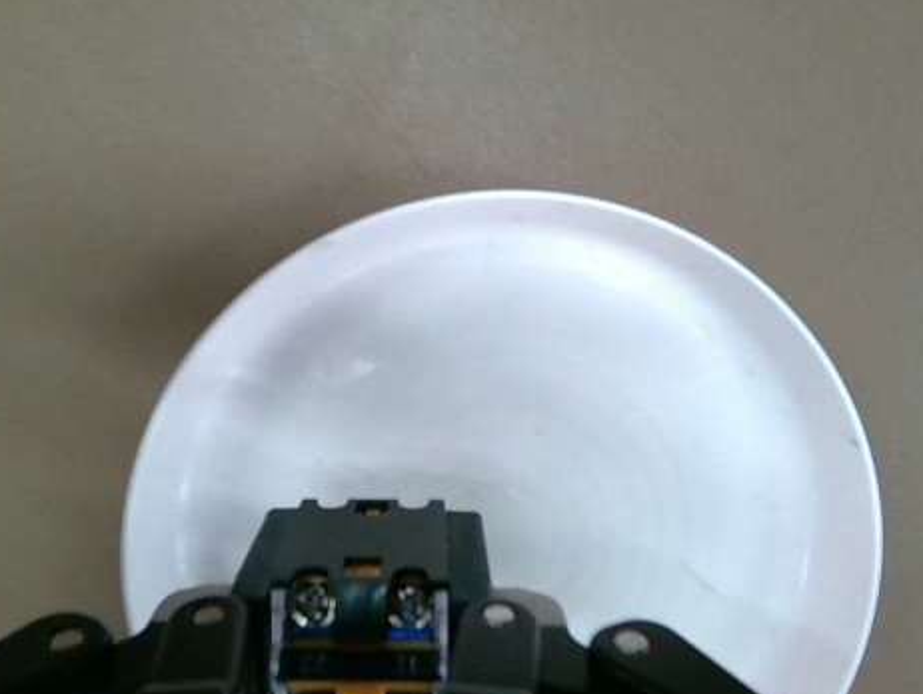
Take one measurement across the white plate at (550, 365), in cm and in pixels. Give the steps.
Actual size ≈ 17.0 cm
Edges: (171, 384), (878, 492)
Size in the image = √((878 - 171)² + (492 - 384)²) = 715 px
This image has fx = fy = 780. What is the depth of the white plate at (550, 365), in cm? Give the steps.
Depth = focal length · actual size / size in the image = 780 · 17.0 / 715 = 18.5 cm
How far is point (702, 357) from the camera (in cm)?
18.9
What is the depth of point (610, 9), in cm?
18.7
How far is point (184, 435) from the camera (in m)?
0.186
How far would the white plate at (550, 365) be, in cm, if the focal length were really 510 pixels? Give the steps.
Depth = focal length · actual size / size in the image = 510 · 17.0 / 715 = 12.1 cm
